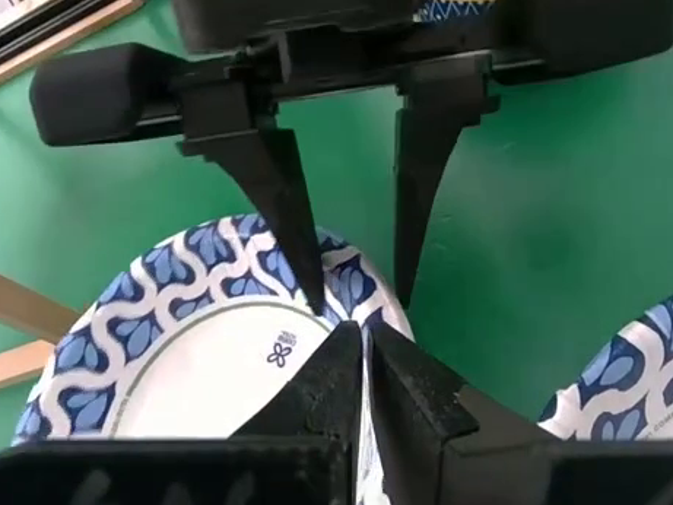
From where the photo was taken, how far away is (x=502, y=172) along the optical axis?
23.2 centimetres

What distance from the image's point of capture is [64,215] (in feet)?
1.131

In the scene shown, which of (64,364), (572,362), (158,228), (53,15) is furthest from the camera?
(53,15)

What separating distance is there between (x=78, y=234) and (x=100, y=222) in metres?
0.019

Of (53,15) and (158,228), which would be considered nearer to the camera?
(158,228)

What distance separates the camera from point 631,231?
0.647 feet

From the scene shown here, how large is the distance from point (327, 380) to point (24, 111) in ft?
1.673

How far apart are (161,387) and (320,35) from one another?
16.7 centimetres

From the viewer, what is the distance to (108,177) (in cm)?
34.9

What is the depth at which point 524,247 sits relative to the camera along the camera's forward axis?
21.0cm

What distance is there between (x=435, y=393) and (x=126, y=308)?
0.614 ft

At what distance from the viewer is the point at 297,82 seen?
15.3 centimetres

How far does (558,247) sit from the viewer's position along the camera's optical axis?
0.670ft

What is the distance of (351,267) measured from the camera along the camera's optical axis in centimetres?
17.2

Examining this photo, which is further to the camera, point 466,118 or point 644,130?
point 644,130

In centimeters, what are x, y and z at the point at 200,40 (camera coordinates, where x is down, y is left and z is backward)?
(-4.3, 2.8, -9.5)

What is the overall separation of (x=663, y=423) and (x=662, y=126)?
13.6cm

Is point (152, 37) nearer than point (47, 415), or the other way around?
point (47, 415)

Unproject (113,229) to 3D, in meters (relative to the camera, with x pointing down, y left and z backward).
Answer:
(-0.015, 0.152, -0.316)

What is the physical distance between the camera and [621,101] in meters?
0.228

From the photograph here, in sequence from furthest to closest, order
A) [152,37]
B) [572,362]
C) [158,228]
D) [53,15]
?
1. [53,15]
2. [152,37]
3. [158,228]
4. [572,362]

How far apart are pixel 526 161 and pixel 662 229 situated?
0.065m

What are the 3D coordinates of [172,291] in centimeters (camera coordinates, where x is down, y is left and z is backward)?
(1.9, 7.8, -22.3)
